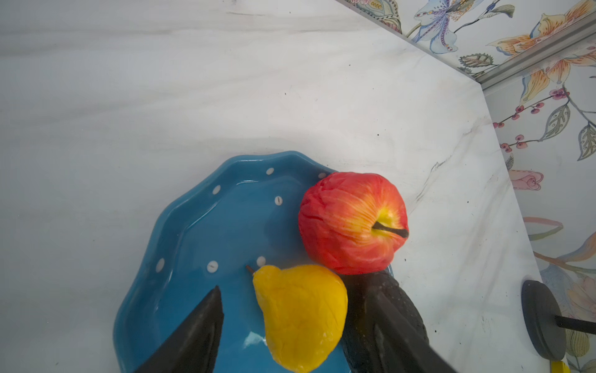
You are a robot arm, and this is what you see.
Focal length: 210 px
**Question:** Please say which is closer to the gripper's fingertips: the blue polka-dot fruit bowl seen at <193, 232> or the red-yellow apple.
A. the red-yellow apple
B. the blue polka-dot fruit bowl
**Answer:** A

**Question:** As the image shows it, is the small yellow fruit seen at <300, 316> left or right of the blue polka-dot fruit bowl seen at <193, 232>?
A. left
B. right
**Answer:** B

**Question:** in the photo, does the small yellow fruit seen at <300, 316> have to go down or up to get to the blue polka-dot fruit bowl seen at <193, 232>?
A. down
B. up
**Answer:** B

